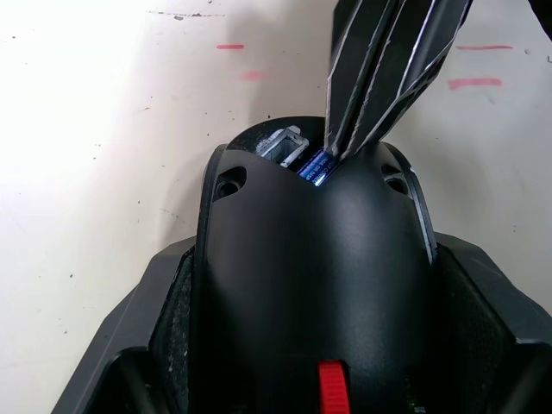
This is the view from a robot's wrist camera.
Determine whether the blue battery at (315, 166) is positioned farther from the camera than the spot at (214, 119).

No.

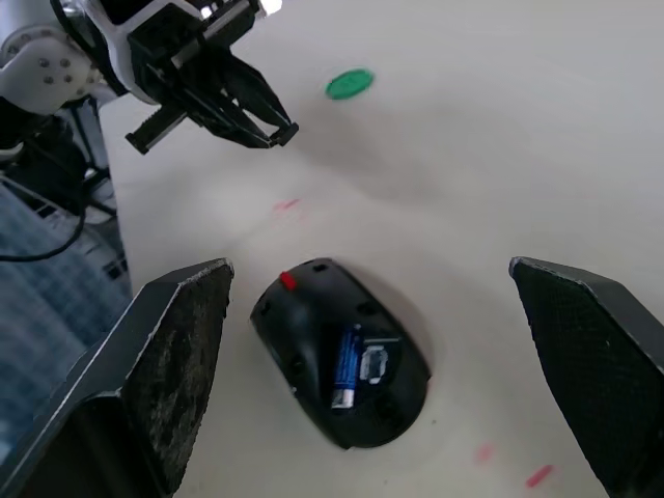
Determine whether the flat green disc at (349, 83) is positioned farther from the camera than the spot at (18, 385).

No.

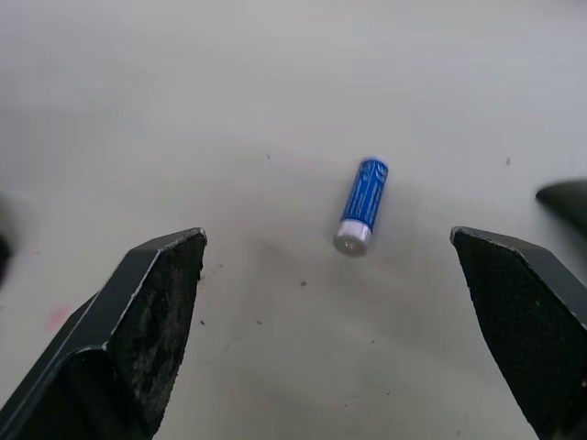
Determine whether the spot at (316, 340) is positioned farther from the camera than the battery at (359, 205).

No.

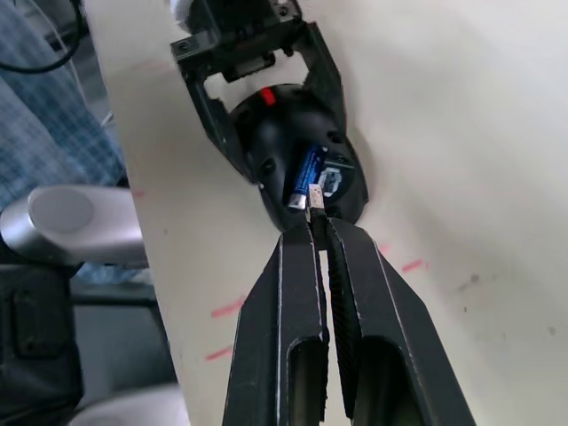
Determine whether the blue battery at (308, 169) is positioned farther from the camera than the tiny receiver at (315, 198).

Yes.

